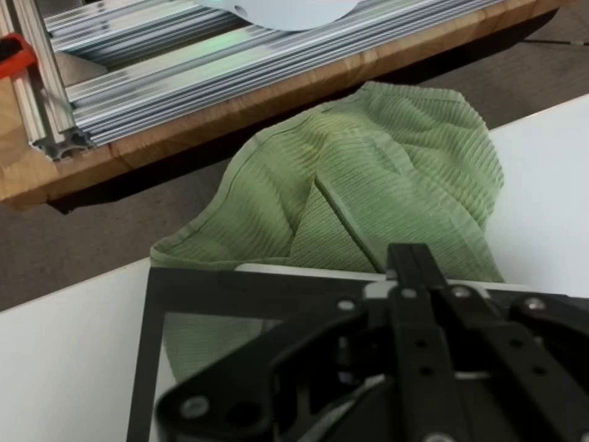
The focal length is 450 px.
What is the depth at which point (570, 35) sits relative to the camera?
128.1 cm

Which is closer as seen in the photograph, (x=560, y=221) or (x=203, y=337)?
(x=203, y=337)

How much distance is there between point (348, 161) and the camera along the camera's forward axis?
0.314 meters

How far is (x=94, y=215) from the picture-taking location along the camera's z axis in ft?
3.915

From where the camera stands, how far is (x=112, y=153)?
1.335 ft

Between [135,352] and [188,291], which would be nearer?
[188,291]

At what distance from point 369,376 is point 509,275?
229mm

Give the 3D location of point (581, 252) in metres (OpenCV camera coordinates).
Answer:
(0.209, 0.023, 0.313)

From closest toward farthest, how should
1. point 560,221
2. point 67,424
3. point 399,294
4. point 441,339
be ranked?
1. point 441,339
2. point 399,294
3. point 67,424
4. point 560,221

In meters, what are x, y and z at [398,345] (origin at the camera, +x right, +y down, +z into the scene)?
(0.022, 0.027, 0.095)

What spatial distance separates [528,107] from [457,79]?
212 millimetres

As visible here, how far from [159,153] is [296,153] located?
15.2cm

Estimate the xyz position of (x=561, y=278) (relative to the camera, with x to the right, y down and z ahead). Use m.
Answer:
(0.191, 0.041, 0.308)

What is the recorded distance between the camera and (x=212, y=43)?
407 millimetres

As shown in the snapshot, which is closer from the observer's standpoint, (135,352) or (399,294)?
(399,294)

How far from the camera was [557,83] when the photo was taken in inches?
48.63

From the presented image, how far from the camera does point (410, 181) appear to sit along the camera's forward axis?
0.316 metres

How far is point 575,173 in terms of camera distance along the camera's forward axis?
33.1 centimetres

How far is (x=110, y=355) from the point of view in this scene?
308 mm

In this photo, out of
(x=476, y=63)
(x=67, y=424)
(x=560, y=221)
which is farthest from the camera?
(x=476, y=63)

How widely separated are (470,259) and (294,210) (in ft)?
0.408
